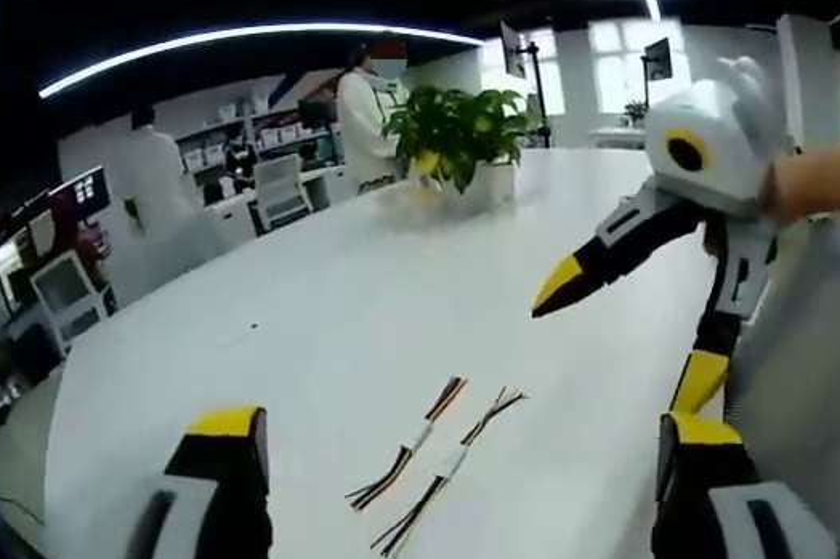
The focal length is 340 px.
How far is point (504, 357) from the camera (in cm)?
34.2
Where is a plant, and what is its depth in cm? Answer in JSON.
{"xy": [449, 132], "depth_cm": 72.6}
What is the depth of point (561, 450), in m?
0.225
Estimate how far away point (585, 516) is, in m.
0.168
